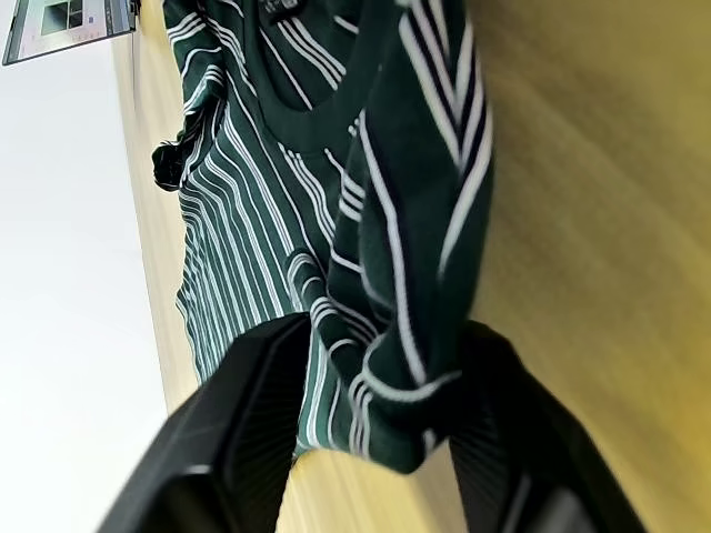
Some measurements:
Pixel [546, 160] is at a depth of 0.078 m.
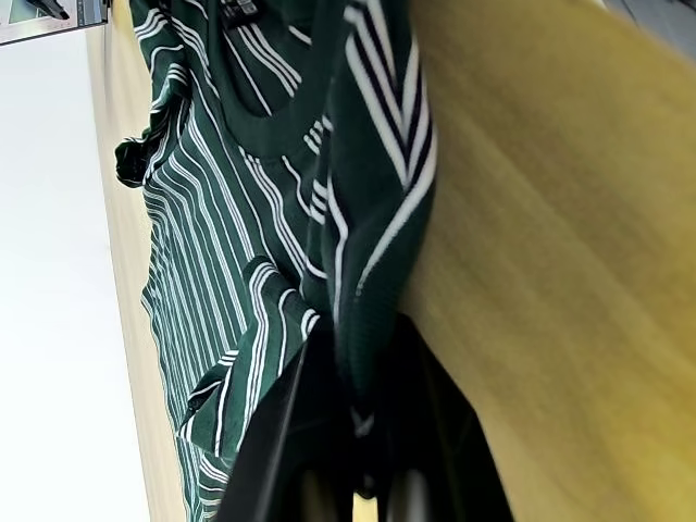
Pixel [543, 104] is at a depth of 0.074 m.
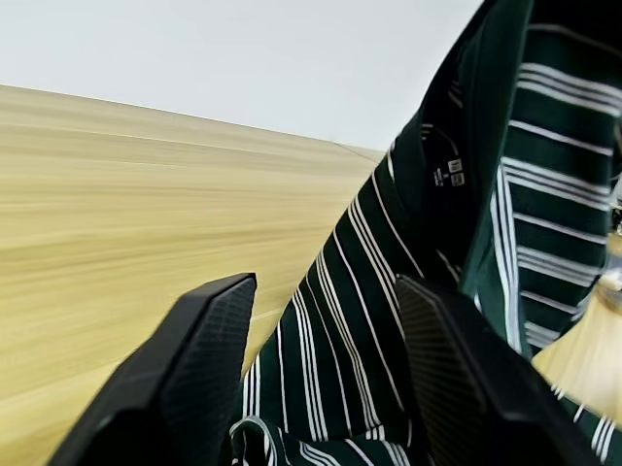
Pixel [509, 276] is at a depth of 0.125 m.
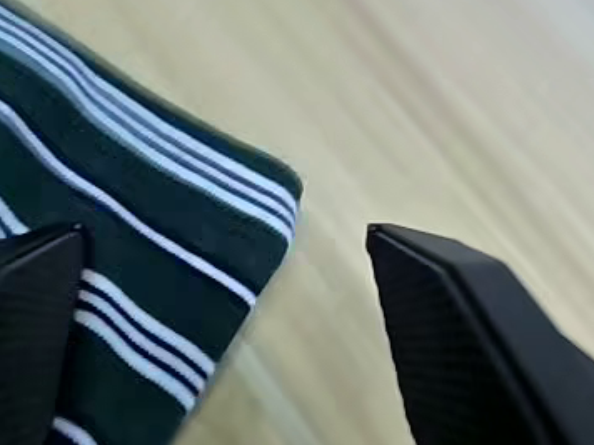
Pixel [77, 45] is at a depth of 0.117 m.
